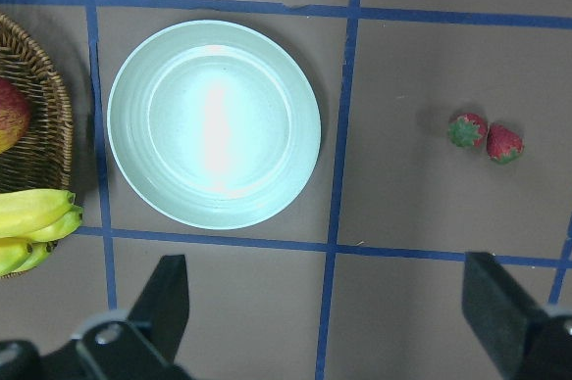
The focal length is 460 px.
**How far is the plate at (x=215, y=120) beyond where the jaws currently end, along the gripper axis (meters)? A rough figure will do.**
0.28

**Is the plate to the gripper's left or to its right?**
left

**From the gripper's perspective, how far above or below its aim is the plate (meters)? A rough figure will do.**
up by 0.01

